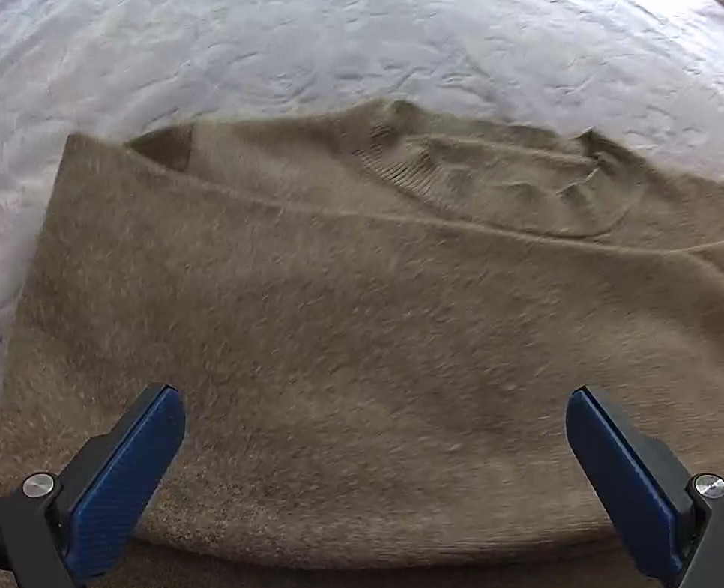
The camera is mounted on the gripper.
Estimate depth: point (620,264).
18.2 cm.

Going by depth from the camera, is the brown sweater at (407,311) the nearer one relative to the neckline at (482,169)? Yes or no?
Yes.

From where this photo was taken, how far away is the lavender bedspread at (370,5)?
35.6 cm.

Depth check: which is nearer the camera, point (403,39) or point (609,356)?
Point (609,356).

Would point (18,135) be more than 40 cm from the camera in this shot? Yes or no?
No.

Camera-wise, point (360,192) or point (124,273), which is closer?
Point (124,273).

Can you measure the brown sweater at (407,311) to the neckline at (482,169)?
10.4 cm.

